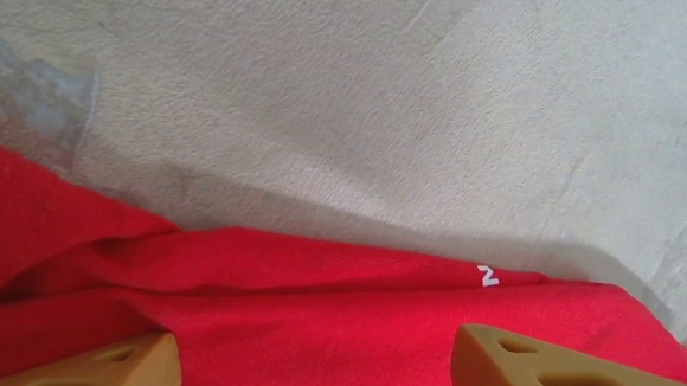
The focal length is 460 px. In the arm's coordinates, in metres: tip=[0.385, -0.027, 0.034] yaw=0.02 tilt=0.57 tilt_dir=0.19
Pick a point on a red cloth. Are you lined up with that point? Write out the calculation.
Red cloth: pixel (316, 342)
Spot straight below the gripper: (290, 323)
Offset right in the picture ≈ 0.007 m
Offset up in the picture ≈ -0.008 m
Picture right, in the arm's axes = (cos(yaw), sin(yaw)) = (cos(0.02), sin(0.02)) = (1.000, 0.020)
Picture up, in the arm's axes = (-sin(yaw), cos(yaw)) = (-0.020, 1.000)
Move = offset right × picture right + offset up × picture up = 0.007 × (1.000, 0.020) + (-0.008) × (-0.020, 1.000) = (0.007, -0.008) m
Target = tip + move = (0.385, -0.027) + (0.007, -0.008) = (0.392, -0.035) m
Distance to move = √(0.007² + (-0.008)²) = 0.011 m
Lined up (within 0.02 m)? 0.011 < 0.02, so yes
